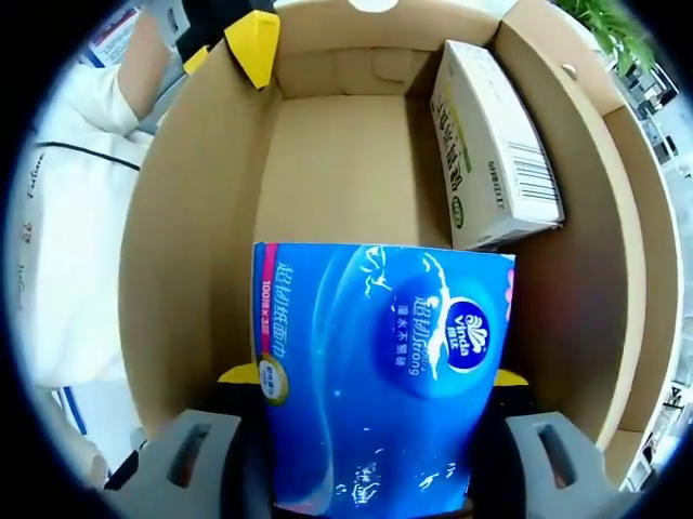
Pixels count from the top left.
1. Which is closer: the carton at (493, 146), the box floor at (347, 162)?
carton
2. Say the depth of the point at (470, 354). Answer in cm.
6.0
3. Work out whether the point at (306, 420) or the point at (295, 76) is the more distant one.
point at (295, 76)
4. Could you figure out which of the tissue pack at (384, 368) and the point at (417, 204) is farther away?
point at (417, 204)
5. Is the distance from the camera to the point at (246, 354) greater than the distance to the point at (300, 94)? (yes/no)
no
6. In three-dimensional space, how far apart are the point at (295, 76) and the point at (470, 354)? Answer in cm.
18.9
7. Distance of the point at (349, 360) from the lens? Answer in cm.
6.1
8. Could you tell me how far apart the carton at (493, 146) and the box floor at (347, 162) really are? Answer in cm.
9.0
